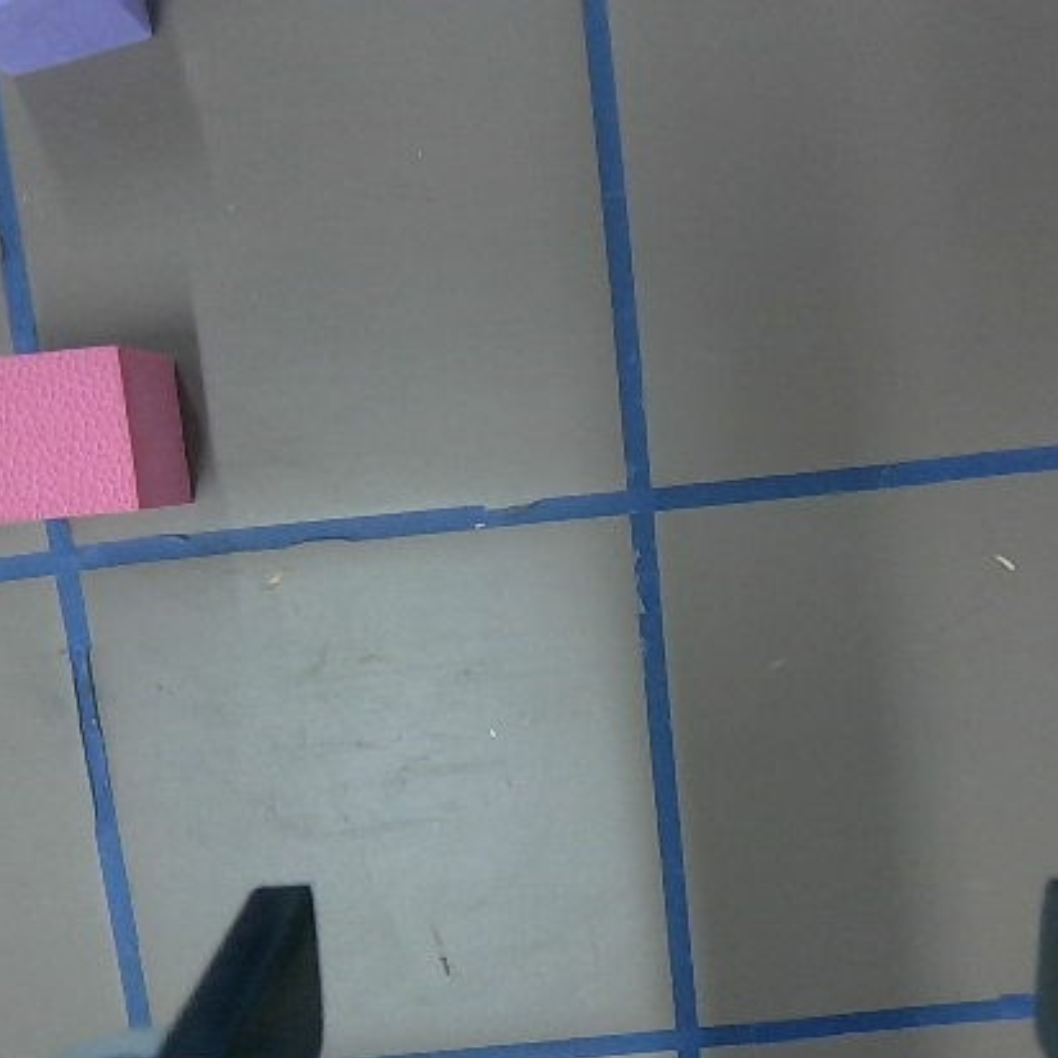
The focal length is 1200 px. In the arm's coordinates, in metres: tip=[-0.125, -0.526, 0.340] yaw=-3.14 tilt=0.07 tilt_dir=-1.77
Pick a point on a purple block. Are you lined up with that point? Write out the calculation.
Purple block: pixel (19, 39)
Going straight down, the gripper lands at: (627, 590)
Offset right in the picture ≈ -0.221 m
Offset up in the picture ≈ 0.209 m
Picture right, in the arm's axes = (cos(yaw), sin(yaw)) = (cos(-3.14), sin(-3.14)) = (-1.000, -0.002)
Picture up, in the arm's axes = (-sin(yaw), cos(yaw)) = (0.002, -1.000)
Move = offset right · picture right + offset up · picture up = -0.221 · (-1.000, -0.002) + 0.209 · (0.002, -1.000) = (0.221, -0.209) m
New position = tip + move = (-0.125, -0.526) + (0.221, -0.209) = (0.096, -0.735) m
Distance to move = √(0.221² + (-0.209)²) = 0.304 m
Lined up (within 0.02 m)? 0.304 ≥ 0.02, so no
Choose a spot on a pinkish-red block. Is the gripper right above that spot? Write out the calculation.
Pinkish-red block: pixel (70, 430)
Going straight down, the gripper lands at: (627, 590)
Offset right in the picture ≈ -0.200 m
Offset up in the picture ≈ 0.068 m
Picture right, in the arm's axes = (cos(yaw), sin(yaw)) = (cos(-3.14), sin(-3.14)) = (-1.000, -0.002)
Picture up, in the arm's axes = (-sin(yaw), cos(yaw)) = (0.002, -1.000)
Move = offset right · picture right + offset up · picture up = -0.200 · (-1.000, -0.002) + 0.068 · (0.002, -1.000) = (0.200, -0.068) m
New position = tip + move = (-0.125, -0.526) + (0.200, -0.068) = (0.075, -0.594) m
Distance to move = √(0.200² + (-0.068)²) = 0.211 m
Lined up (within 0.02 m)? 0.211 ≥ 0.02, so no
